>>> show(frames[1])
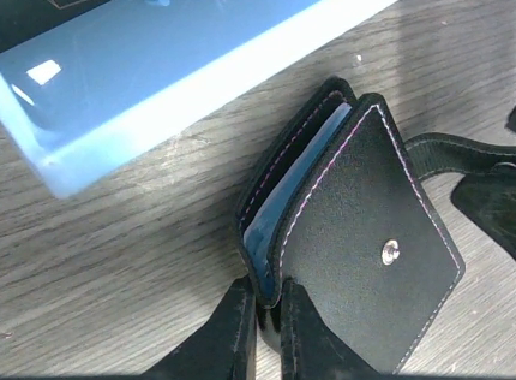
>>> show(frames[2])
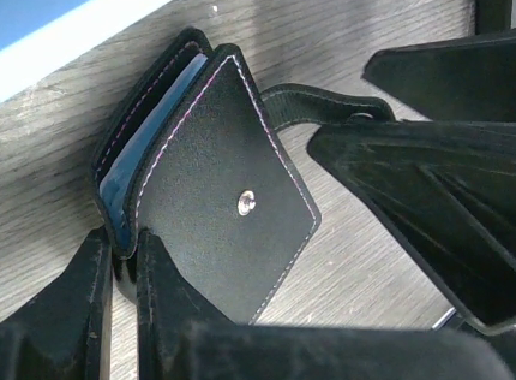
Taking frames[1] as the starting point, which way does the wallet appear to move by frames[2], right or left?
left

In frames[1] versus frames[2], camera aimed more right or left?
left

